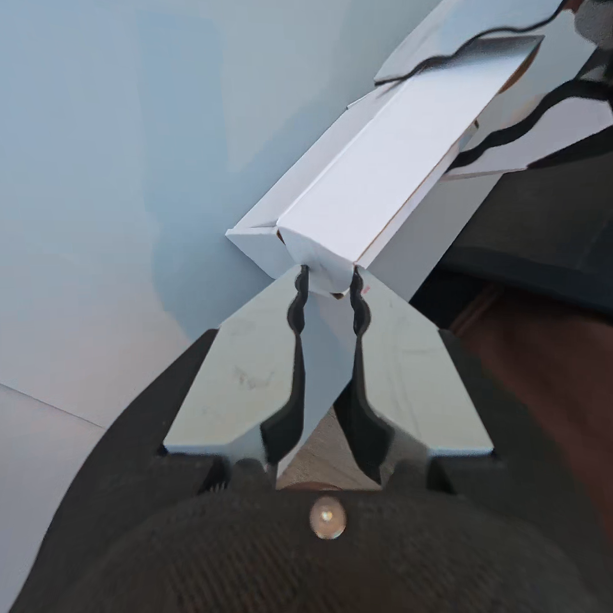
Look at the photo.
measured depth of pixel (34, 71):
17.9 cm
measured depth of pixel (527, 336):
31.7 cm
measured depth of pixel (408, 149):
14.6 cm
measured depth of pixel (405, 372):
7.9 cm
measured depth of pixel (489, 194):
37.5 cm
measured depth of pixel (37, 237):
19.5 cm
